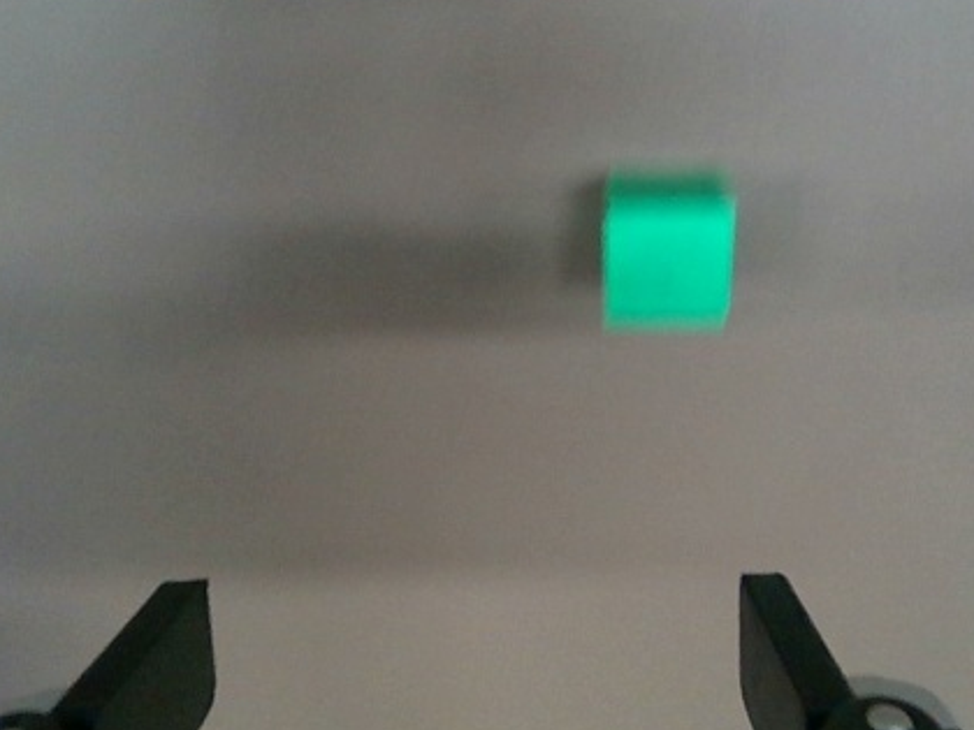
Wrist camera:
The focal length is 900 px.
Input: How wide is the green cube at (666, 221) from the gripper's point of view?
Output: 36 millimeters.
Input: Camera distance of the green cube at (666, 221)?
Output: 248 millimeters.
